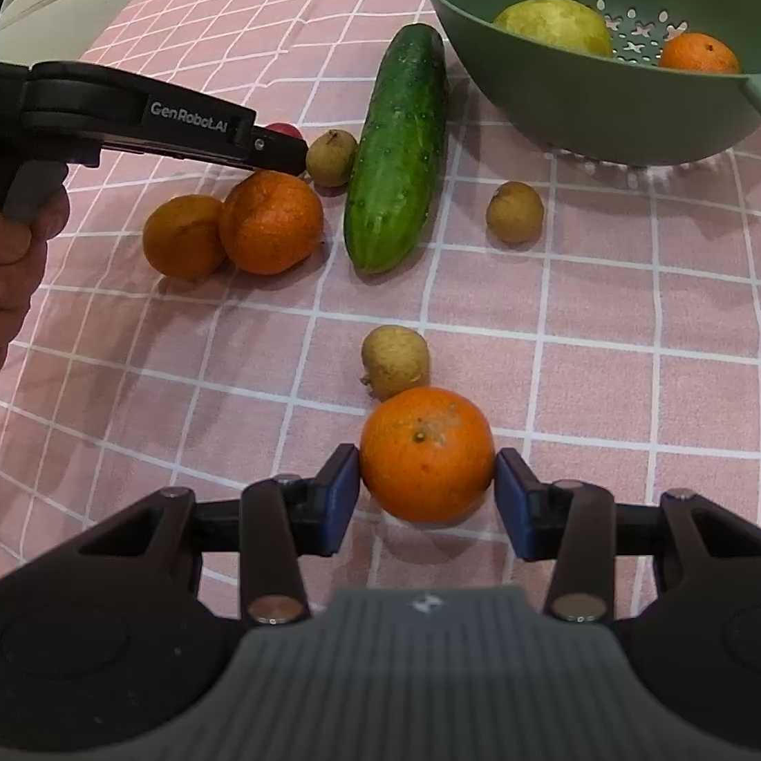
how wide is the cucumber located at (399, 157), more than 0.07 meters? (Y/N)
N

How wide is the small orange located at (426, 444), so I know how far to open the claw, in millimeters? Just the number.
36

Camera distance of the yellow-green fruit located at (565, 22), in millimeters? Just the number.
191

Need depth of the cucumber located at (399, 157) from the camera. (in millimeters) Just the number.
206

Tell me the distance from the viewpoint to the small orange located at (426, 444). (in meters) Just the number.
0.132

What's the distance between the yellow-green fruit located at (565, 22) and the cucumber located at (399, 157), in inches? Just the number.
3.8

